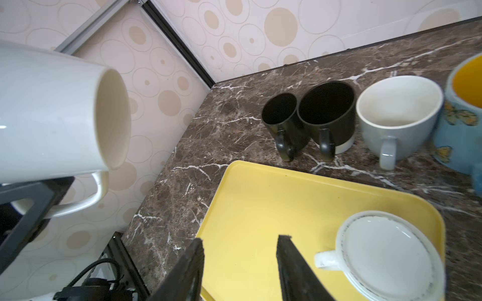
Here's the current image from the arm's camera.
Q: If this photo were printed as a transparency, would the handle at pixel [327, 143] appear on the left or right when viewed face-up?
A: right
Q: To push the handle off the farther of the photo's left and right edges, which side of it do I poke, left or right?
A: right
Q: Starting from the middle of the photo, should the arm slide left or right to touch the white mug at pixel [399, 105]?
A: right
